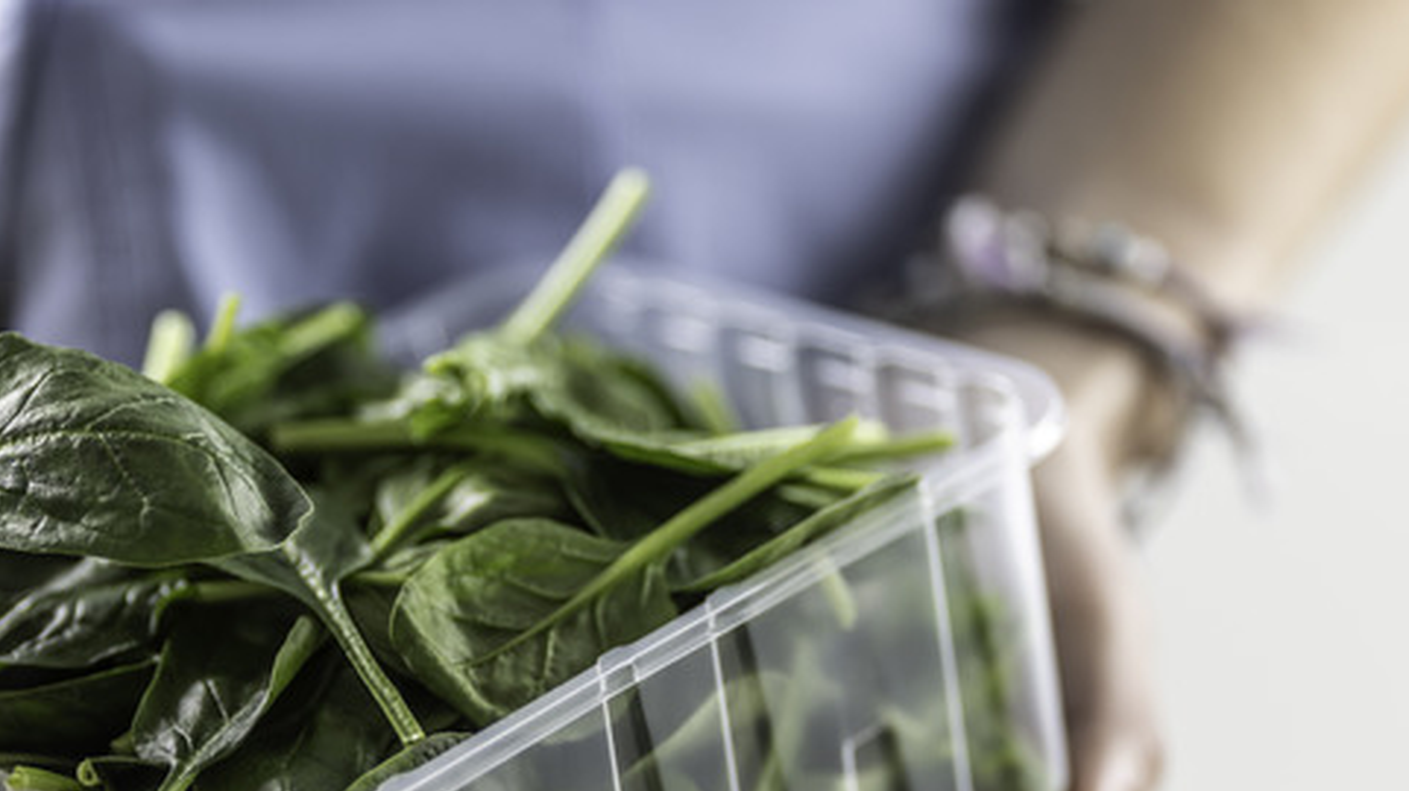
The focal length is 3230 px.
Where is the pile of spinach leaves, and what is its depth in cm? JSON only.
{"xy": [358, 660], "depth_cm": 41.3}
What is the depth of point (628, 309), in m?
0.57
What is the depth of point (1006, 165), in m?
0.63
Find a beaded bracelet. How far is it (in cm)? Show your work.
Location: (1102, 303)
Endpoints: (947, 215), (1266, 467)
Size in pixels = √((1266 − 947)² + (467 − 215)²) = 407 px
Real size ≈ 7.5 cm
Distance = focal length × real size / size in pixels = 3230 × 7.5 / 407 = 59.5 cm
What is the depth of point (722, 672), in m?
0.44
